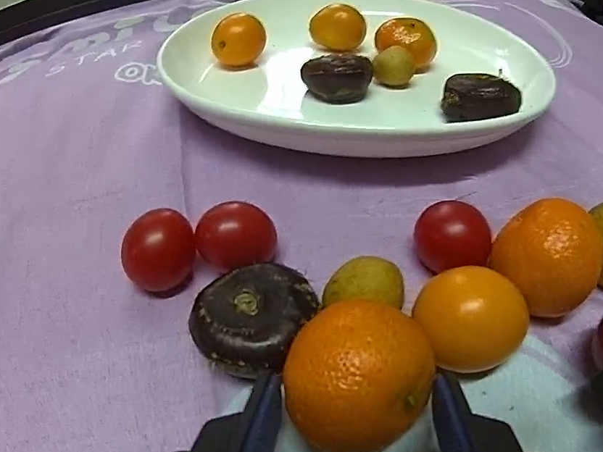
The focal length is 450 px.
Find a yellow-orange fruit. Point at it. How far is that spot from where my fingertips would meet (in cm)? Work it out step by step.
Where the fingertips would meet: at (353, 384), depth ≈ 13.1 cm
Yellow-orange fruit: at (470, 319), depth ≈ 12.7 cm
Ahead = object depth − fingertip depth = 12.7 − 13.1 = -0.4 cm
Right of the fingertips ≈ 3.4 cm
Down from the fingertips ≈ -2.0 cm
Straight-line distance = √(ahead² + right² + down²) = √((-0.4)² + 3.4² + (-2.0)²) = 4.0 cm
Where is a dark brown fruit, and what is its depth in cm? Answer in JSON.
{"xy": [250, 315], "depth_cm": 13.4}
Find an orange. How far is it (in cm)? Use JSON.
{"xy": [358, 377], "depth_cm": 10.5}
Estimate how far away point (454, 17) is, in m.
0.321
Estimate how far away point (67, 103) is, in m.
0.244
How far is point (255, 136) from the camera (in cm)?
19.5
